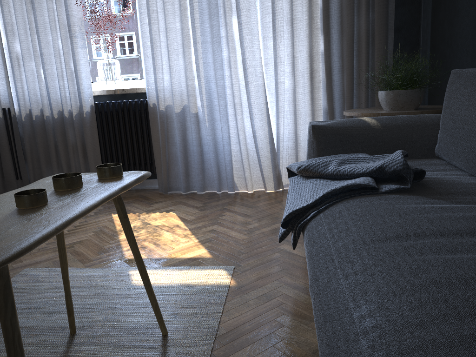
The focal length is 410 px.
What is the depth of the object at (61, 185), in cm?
104.5
